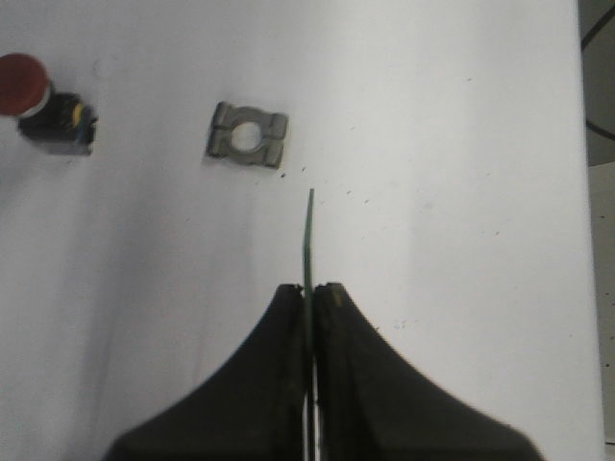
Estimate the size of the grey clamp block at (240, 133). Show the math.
Actual size ≈ 5.1 cm
Endpoints: (211, 128), (282, 142)
Apparent size = √((282 - 211)² + (142 - 128)²) = 72 px
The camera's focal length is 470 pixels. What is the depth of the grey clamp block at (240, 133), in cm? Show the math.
Distance from the camera = focal length × actual size / apparent size = 470 × 5.1 / 72 = 33.3 cm
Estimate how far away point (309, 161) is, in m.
0.34
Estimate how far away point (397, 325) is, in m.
0.31
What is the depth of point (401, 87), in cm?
34.8
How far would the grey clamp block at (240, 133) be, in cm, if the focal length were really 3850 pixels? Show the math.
Distance from the camera = focal length × actual size / apparent size = 3850 × 5.1 / 72 = 272.7 cm
